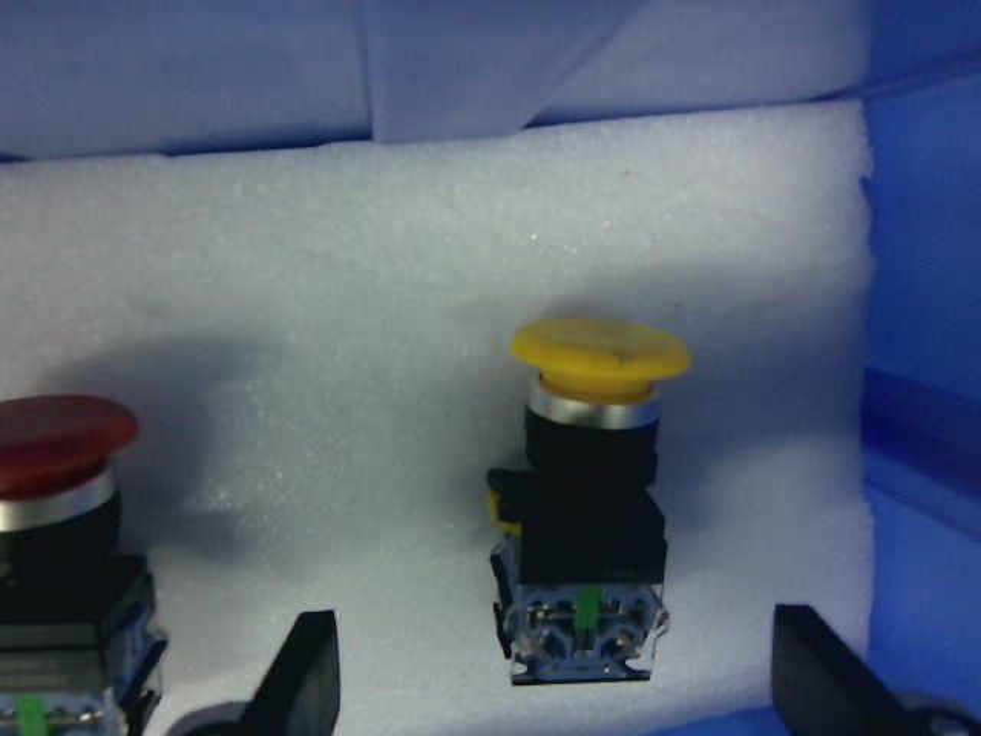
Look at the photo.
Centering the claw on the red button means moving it 9.8 cm to the left and 4.6 cm up.
